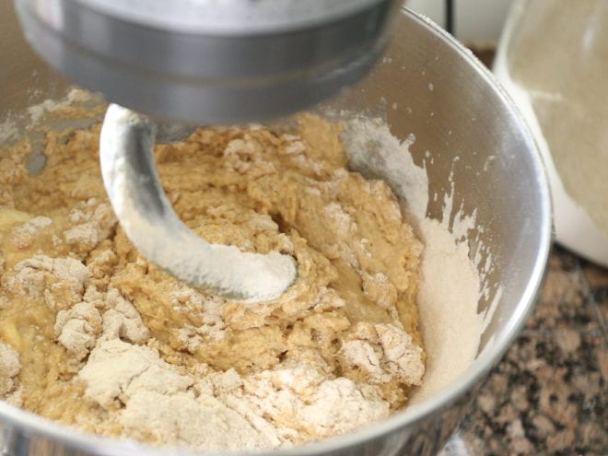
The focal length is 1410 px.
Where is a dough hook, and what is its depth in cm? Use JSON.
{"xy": [163, 222], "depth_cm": 46.4}
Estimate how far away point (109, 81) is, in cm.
38.4
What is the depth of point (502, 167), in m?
0.510
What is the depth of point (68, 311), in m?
0.546
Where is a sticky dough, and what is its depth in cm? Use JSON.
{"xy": [154, 330], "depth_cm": 55.1}
